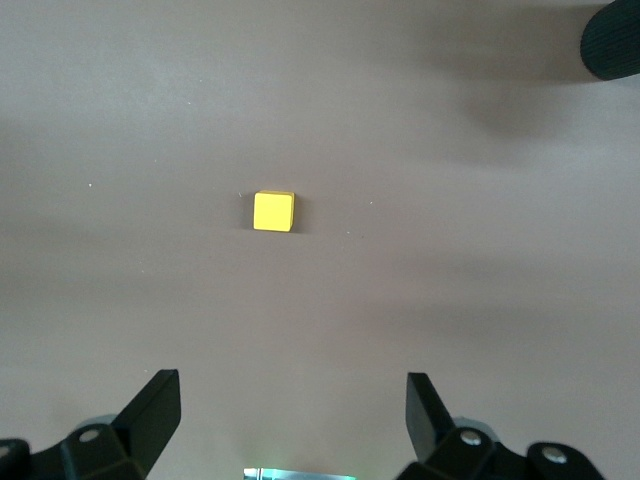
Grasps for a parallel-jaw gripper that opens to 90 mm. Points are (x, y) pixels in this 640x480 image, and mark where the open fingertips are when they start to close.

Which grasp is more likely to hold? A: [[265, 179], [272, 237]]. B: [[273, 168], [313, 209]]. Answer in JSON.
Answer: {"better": "A", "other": "slips"}

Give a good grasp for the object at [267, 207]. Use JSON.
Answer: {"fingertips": [[251, 208], [300, 210]]}

